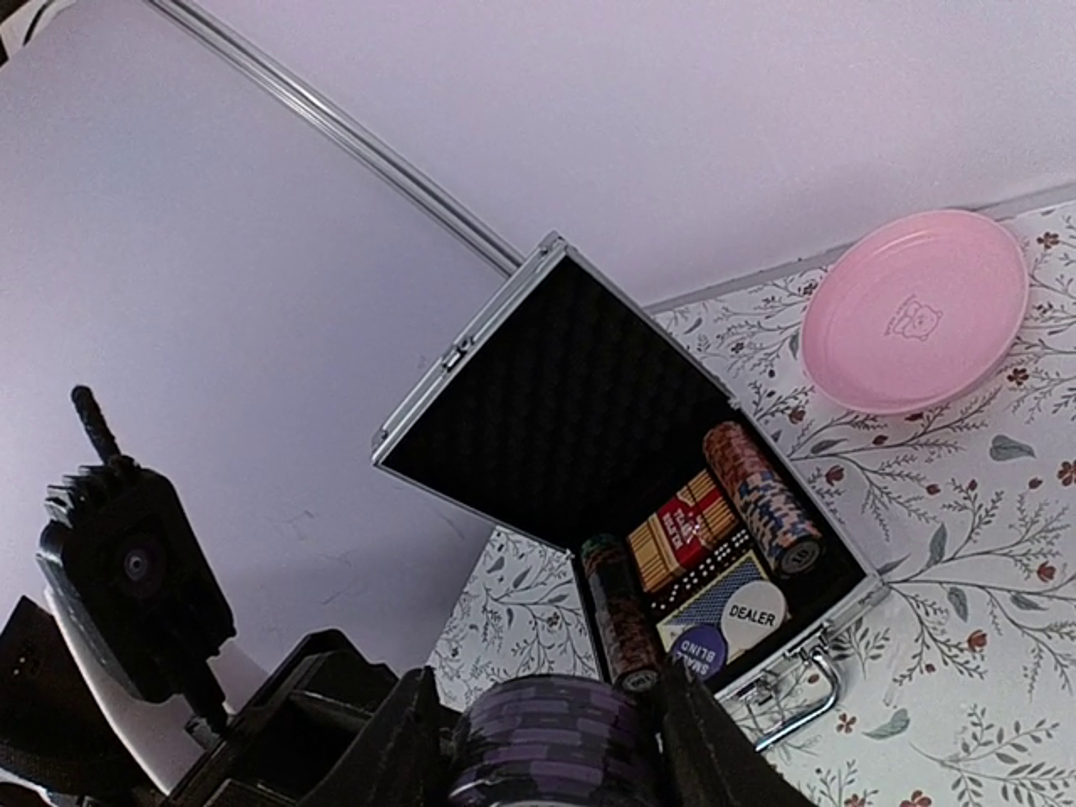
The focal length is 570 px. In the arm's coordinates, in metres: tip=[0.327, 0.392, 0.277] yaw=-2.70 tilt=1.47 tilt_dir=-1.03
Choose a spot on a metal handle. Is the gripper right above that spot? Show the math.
Metal handle: pixel (816, 656)
Going straight down, the gripper lands at: (547, 693)
Gap right in the image ≈ -0.029 m (measured in the arm's xy plane; from this camera angle, the point appears right of the landing spot)
Gap up in the image ≈ 0.103 m
Image right, in the arm's axes = (cos(yaw), sin(yaw)) = (cos(-2.70), sin(-2.70)) = (-0.904, -0.427)
Image up, in the arm's axes = (-sin(yaw), cos(yaw)) = (0.427, -0.904)
Move = gap right × image right + gap up × image up = -0.029 × (-0.904, -0.427) + 0.103 × (0.427, -0.904) = (0.070, -0.081) m
Goal = tip + move = (0.327, 0.392) + (0.070, -0.081) = (0.397, 0.311) m
Length of the move = √(0.070² + (-0.081)²) = 0.107 m
Lined up (within 0.02 m)? 0.107 ≥ 0.02, so no
